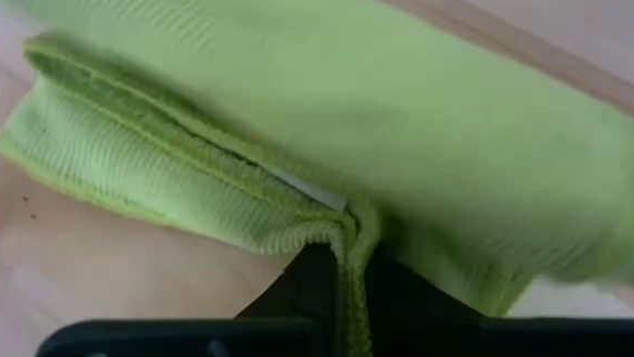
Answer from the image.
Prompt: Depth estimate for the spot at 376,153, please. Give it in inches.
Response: 4.6

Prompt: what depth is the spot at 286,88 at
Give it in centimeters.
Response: 12.0

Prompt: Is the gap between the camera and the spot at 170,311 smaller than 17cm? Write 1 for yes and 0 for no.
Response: 1

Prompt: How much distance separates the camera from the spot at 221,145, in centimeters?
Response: 11.2

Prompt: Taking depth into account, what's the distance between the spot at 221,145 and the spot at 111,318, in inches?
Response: 2.4

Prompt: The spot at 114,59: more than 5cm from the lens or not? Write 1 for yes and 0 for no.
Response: 1

